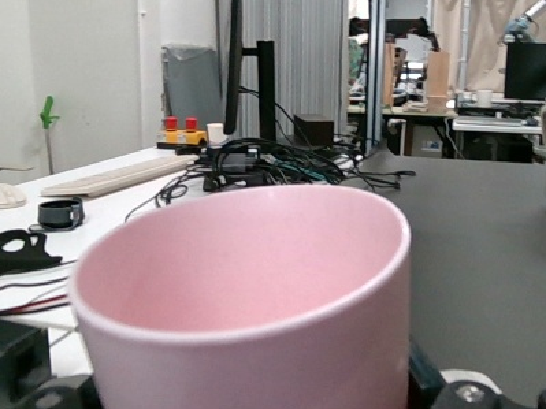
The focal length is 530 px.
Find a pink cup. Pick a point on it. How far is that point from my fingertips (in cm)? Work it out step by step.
Where the fingertips would meet: pixel (277, 359), depth ≈ 16.4 cm
Pink cup: pixel (244, 313), depth ≈ 14.7 cm
Forward = object depth - fingertip depth = 14.7 - 16.4 = -1.7 cm
Right of the fingertips ≈ -0.8 cm
Down from the fingertips ≈ -1.9 cm
Total distance = √(forward² + right² + down²) = √((-1.7)² + (-0.8)² + (-1.9)²) = 2.7 cm
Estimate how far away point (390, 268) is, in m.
0.099
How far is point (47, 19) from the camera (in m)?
2.552
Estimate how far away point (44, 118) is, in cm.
259.8
